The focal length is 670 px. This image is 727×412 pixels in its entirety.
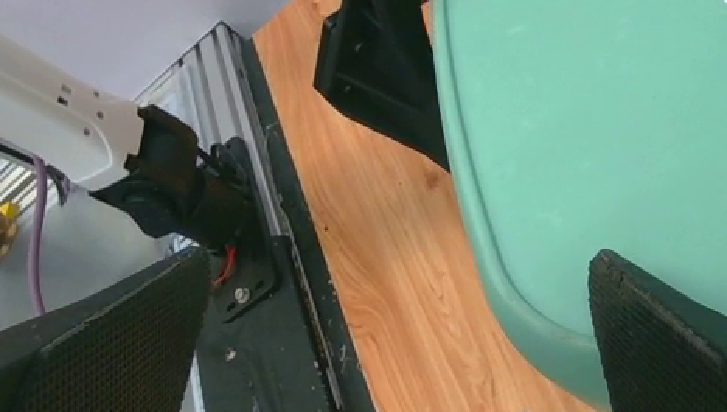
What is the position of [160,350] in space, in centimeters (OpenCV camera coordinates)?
(-3.7, 2.6, 12.8)

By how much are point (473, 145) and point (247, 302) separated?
43.9 cm

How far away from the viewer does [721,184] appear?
0.468ft

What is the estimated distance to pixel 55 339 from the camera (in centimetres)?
9.6

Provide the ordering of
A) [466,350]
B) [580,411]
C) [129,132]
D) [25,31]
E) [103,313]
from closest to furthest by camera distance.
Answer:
1. [103,313]
2. [580,411]
3. [466,350]
4. [129,132]
5. [25,31]

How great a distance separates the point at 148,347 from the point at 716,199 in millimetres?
121

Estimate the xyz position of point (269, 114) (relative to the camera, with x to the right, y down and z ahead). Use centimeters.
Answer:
(-9.6, -9.7, 70.9)

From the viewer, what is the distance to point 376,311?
51.8 cm

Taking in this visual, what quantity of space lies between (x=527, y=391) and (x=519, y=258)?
0.280 metres

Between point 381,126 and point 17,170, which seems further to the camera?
point 17,170

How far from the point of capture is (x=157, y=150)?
1.802 feet

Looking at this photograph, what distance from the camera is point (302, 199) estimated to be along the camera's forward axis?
623mm

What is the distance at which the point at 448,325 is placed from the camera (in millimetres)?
474

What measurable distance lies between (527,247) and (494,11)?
8.2cm

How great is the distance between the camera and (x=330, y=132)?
638mm

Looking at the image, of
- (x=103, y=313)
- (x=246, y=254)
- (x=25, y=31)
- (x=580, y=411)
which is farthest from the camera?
(x=25, y=31)

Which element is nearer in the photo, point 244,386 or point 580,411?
point 580,411

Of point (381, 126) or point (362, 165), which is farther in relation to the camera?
point (362, 165)

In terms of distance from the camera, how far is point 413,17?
244 millimetres

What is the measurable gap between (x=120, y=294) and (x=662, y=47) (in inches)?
5.48

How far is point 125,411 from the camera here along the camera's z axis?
0.375 ft

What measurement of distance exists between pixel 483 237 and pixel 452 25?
7.8 centimetres

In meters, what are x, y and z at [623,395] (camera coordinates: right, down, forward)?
(0.049, 0.035, 0.122)
